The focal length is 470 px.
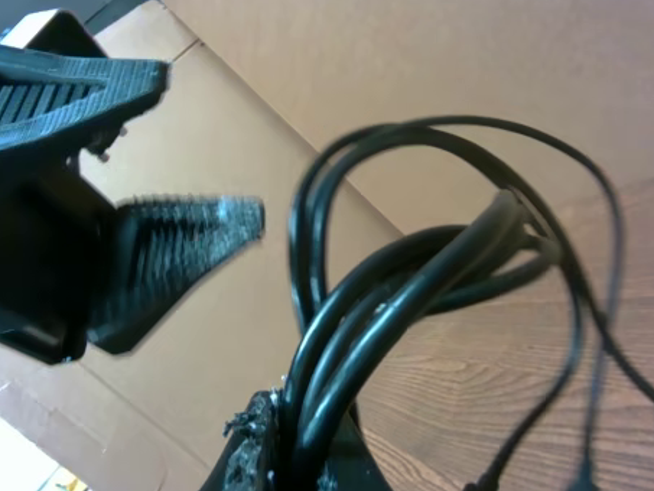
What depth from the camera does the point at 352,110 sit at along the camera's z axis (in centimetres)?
76.4

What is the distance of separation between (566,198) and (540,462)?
0.367 m

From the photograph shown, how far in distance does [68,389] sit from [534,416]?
0.776 meters

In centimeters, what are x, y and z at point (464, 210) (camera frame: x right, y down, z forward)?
(22.8, -5.9, 79.0)

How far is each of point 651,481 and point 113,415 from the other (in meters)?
0.824

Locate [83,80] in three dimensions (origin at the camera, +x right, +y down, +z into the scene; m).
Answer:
(-0.065, -0.044, 0.122)

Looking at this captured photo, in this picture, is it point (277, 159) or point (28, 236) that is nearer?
point (28, 236)

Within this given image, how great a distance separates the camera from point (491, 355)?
523 mm

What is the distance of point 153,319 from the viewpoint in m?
0.169

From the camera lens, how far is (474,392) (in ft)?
1.644

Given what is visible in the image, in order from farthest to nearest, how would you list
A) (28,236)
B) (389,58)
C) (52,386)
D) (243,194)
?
(243,194) > (52,386) > (389,58) > (28,236)

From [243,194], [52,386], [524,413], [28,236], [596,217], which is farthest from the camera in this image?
[243,194]

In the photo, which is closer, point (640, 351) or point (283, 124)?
point (640, 351)

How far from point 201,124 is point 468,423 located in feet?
2.521

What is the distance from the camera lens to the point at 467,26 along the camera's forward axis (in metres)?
0.514

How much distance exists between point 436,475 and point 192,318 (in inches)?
23.20

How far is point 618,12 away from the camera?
408mm

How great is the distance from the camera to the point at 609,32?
0.425m

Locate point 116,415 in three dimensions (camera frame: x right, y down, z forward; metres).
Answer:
(-0.389, 0.312, 0.845)

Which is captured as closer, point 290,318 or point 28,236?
point 28,236

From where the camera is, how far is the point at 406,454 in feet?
1.708

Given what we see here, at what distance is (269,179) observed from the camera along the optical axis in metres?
0.991

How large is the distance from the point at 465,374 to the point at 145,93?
19.91 inches
